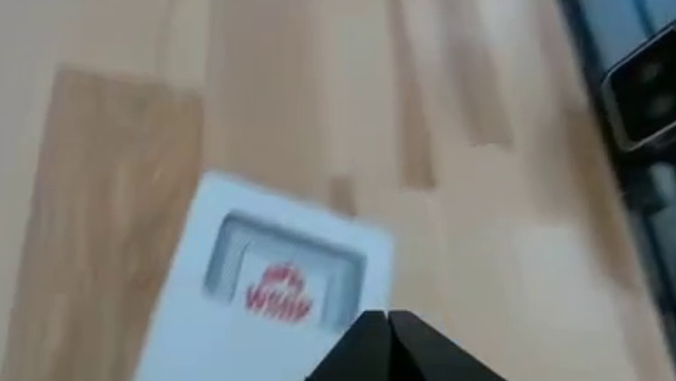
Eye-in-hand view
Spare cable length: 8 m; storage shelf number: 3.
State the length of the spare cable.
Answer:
8 m
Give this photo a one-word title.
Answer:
Tabletop
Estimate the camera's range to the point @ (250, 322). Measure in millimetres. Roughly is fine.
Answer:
145
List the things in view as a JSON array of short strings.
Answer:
["white flat object with a recessed window and a red logo", "dark device with a rounded, pale-edged face", "black gripper tip", "wooden surface"]
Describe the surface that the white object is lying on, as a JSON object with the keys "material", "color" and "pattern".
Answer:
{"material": "wood", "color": "light brown", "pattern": "strips of lighter and darker wood"}
